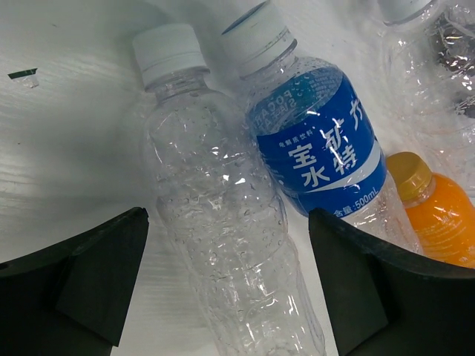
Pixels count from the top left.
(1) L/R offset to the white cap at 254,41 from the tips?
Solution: right: 13 millimeters
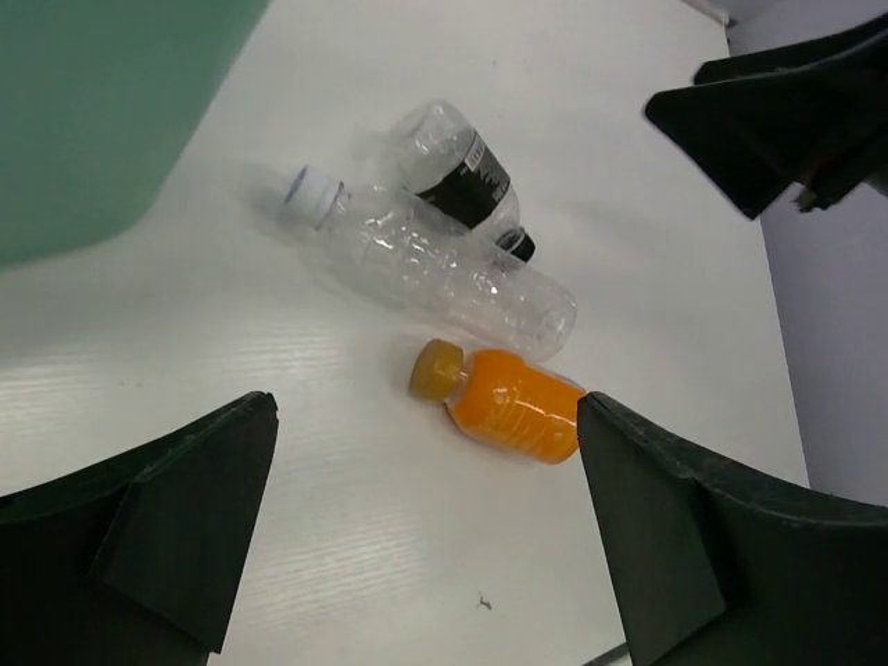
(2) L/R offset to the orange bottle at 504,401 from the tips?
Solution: right: 42 millimeters
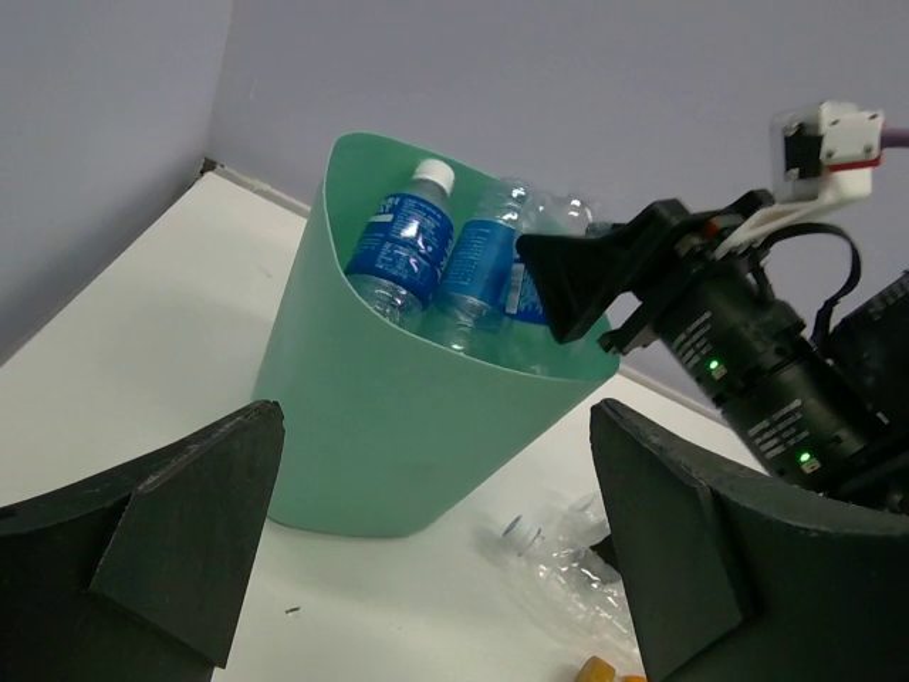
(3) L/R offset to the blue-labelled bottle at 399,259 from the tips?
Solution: left: 32 millimeters
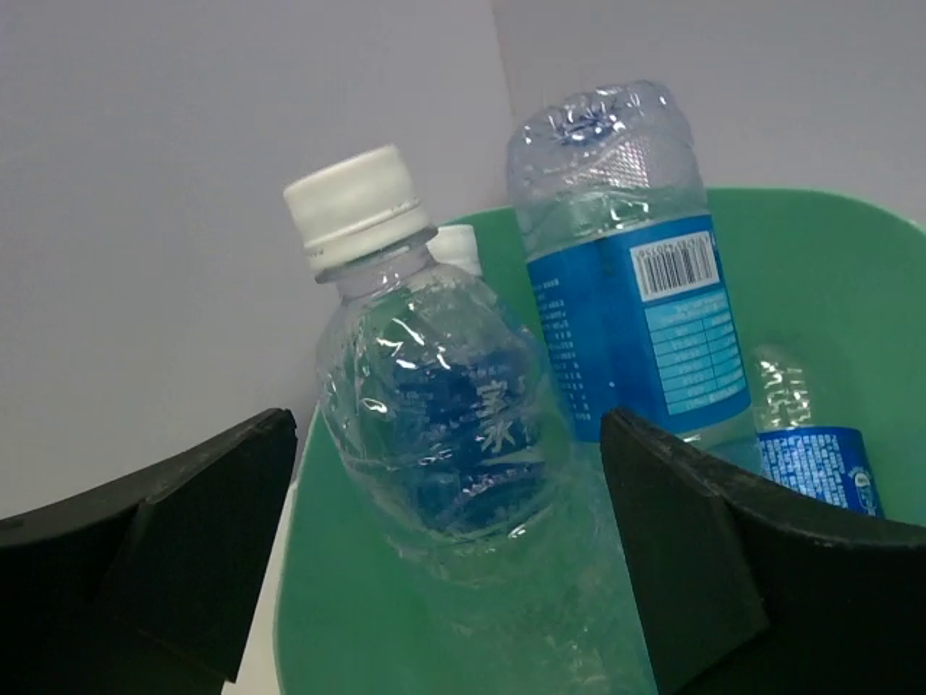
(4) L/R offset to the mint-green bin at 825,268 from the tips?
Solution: right: 132 millimeters
